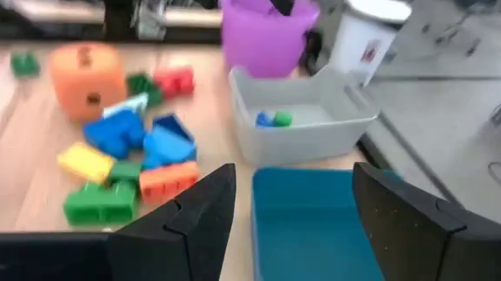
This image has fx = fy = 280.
1. teleop here, will the green brick at (96, 206) fit between the pads at 2 centimetres open? Answer yes or no.
No.
2. What's the distance to the orange brick at (164, 181) from the camera position?
About 31.5 centimetres.
3. distance camera the green brick at (96, 206)
About 28.1 centimetres.
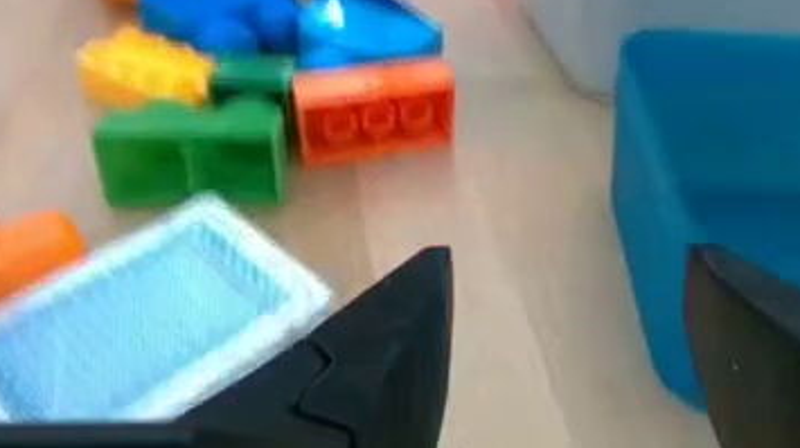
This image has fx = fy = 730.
4. teleop here, will the orange brick at (372, 109) fit between the pads at 5 centimetres open? Answer yes or no.
Yes.
5. What's the distance to the orange brick at (372, 109) from the camera position?
About 29.2 centimetres.
